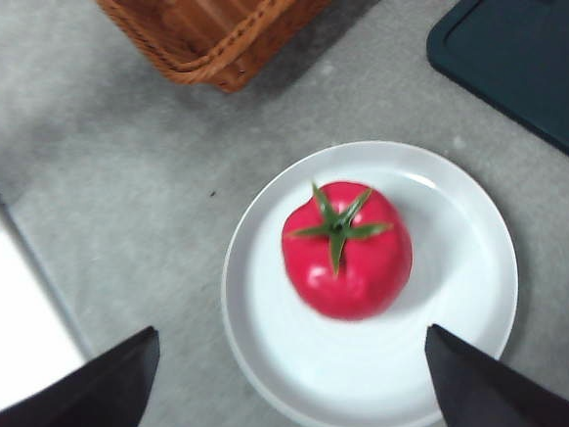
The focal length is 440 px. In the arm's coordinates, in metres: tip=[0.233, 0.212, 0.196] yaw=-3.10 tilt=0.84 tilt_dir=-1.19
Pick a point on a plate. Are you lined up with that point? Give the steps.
Plate: at (460, 323)
Where the gripper would land, going straight down: (386, 386)
Offset right in the picture ≈ 0.047 m
Offset up in the picture ≈ 0.035 m
Picture right, in the arm's axes = (cos(yaw), sin(yaw)) = (cos(-3.10), sin(-3.10)) = (-0.999, -0.042)
Picture up, in the arm's axes = (-sin(yaw), cos(yaw)) = (0.042, -0.999)
Move = offset right × picture right + offset up × picture up = 0.047 × (-0.999, -0.042) + 0.035 × (0.042, -0.999) = (-0.045, -0.037) m
Target = tip + move = (0.233, 0.212) + (-0.045, -0.037) = (0.188, 0.175) m
Length of the move = √((-0.045)² + (-0.037)²) = 0.058 m
Lined up (within 0.02 m)? 0.058 ≥ 0.02, so no
